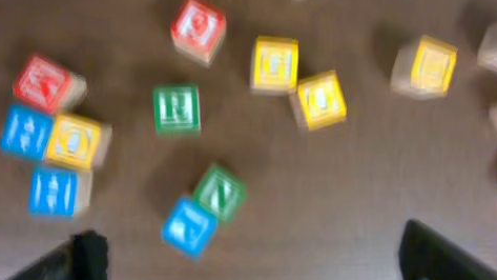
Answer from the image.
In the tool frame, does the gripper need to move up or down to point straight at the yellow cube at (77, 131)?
down
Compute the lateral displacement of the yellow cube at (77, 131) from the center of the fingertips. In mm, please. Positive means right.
-113
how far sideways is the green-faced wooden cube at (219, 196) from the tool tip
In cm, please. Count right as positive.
-1.6
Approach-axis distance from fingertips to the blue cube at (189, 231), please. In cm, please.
11.2
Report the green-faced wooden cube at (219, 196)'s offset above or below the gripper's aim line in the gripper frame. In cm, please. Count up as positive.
-7.8
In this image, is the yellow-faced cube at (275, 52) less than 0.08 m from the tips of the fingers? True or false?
false
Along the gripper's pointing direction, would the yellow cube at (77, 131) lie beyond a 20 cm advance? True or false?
false
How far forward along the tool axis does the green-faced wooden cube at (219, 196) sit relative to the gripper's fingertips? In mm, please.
124
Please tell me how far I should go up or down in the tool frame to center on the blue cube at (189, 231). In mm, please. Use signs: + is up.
-98
